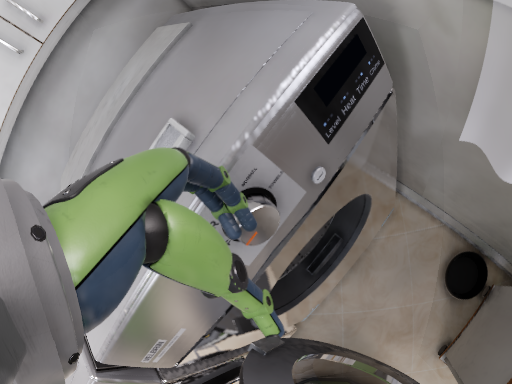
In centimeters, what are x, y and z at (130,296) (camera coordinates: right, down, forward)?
(-16.4, 13.7, 26.4)

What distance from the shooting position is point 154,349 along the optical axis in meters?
0.321

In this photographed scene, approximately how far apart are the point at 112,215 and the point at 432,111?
2.000ft

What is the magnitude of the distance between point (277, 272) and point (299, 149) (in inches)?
8.87

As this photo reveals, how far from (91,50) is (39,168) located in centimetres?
47.0

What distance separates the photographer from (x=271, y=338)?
142mm

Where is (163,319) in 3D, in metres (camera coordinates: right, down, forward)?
(-0.135, 0.187, 0.299)

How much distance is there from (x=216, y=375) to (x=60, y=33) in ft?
3.723

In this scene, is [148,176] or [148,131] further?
[148,131]

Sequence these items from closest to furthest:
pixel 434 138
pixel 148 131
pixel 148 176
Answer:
pixel 148 176
pixel 148 131
pixel 434 138

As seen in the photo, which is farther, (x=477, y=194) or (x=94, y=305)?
(x=477, y=194)

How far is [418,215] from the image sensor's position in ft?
3.055

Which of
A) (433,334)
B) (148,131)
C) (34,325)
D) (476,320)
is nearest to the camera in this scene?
(34,325)

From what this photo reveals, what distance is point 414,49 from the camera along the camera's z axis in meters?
0.319

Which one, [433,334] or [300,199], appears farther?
[433,334]

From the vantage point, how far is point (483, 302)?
1.894 ft

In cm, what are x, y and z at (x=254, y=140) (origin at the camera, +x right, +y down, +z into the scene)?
(-0.2, -5.5, 25.1)

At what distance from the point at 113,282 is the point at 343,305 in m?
1.148

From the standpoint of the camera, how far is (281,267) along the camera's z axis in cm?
40.1

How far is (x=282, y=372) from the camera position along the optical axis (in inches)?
17.14

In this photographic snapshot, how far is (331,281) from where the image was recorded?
0.850 metres

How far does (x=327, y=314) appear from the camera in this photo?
3.295ft

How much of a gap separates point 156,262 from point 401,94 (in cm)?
60.4
